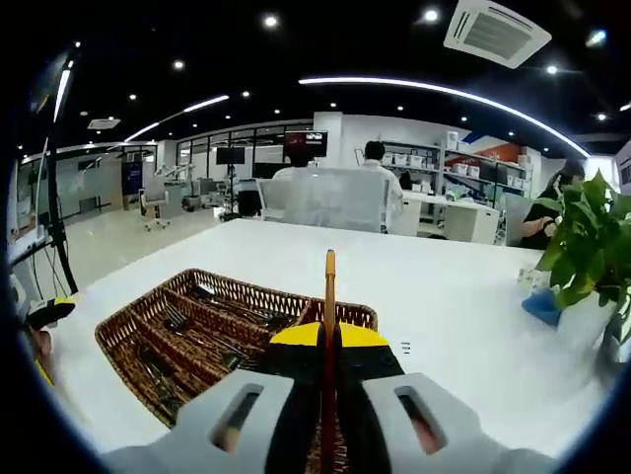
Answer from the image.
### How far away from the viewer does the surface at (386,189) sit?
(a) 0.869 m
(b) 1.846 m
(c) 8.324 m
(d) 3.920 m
a

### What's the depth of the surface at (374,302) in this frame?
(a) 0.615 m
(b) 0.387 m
b

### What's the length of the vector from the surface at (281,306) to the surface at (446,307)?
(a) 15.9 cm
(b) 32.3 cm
b

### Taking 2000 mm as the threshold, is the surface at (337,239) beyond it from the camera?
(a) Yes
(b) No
b

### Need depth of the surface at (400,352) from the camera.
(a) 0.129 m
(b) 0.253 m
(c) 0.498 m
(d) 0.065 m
b

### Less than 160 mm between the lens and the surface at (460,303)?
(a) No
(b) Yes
a

